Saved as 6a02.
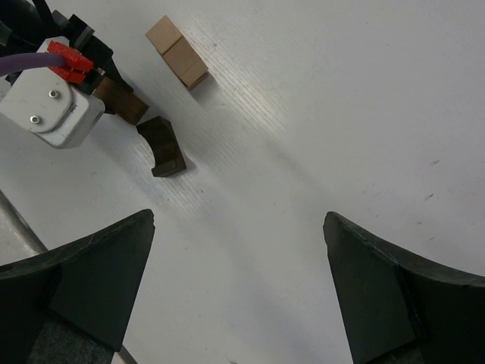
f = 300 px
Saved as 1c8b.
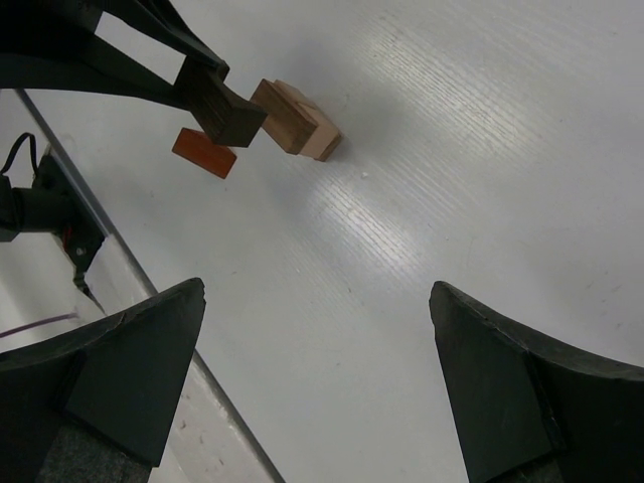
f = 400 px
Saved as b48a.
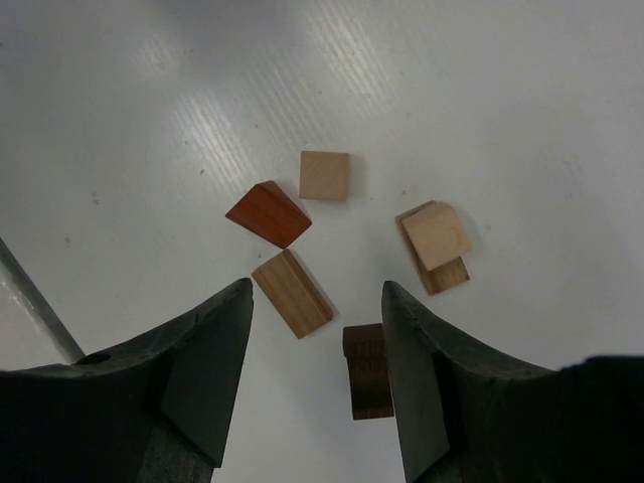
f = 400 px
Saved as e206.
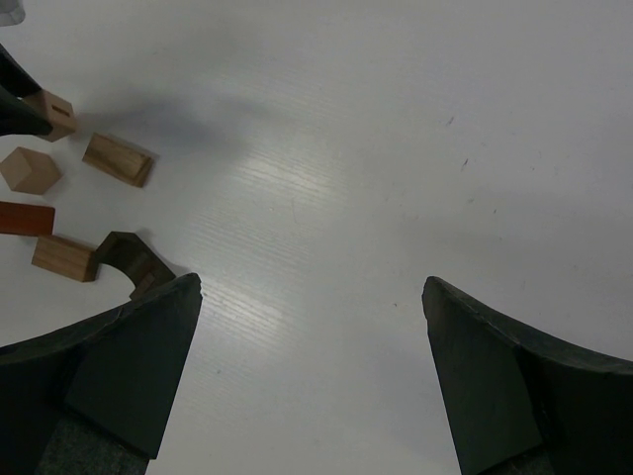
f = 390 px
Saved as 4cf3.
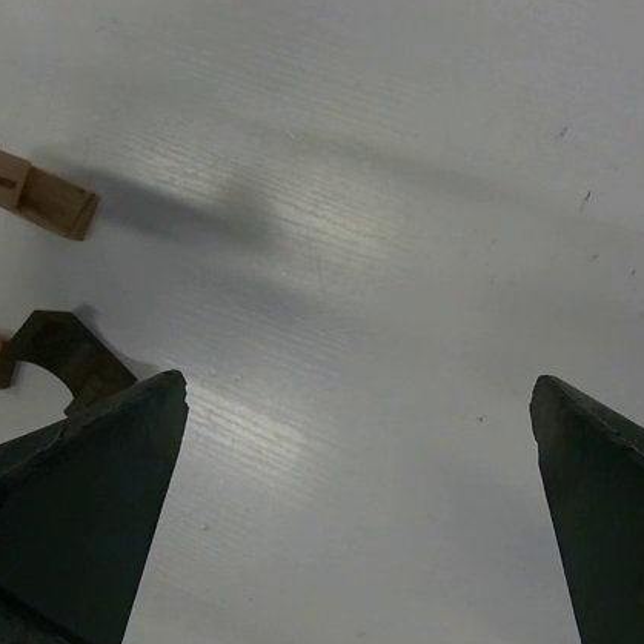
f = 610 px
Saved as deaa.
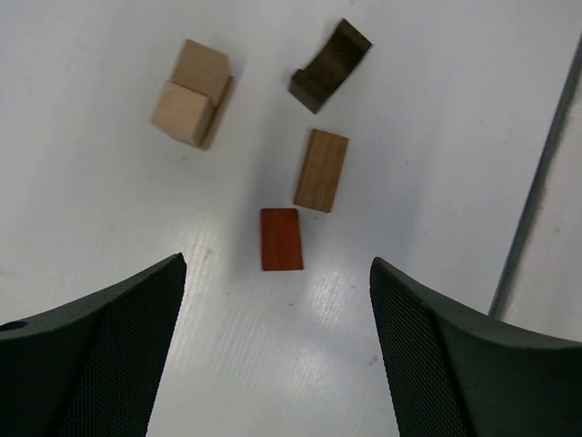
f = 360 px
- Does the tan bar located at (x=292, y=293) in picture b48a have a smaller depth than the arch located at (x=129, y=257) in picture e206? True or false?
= True
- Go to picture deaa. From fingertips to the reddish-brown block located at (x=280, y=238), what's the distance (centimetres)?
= 11.3
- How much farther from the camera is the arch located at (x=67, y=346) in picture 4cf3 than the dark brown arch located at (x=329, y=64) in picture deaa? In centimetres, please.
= 6.2
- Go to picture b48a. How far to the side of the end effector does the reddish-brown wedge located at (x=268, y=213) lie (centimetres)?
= left by 3.6
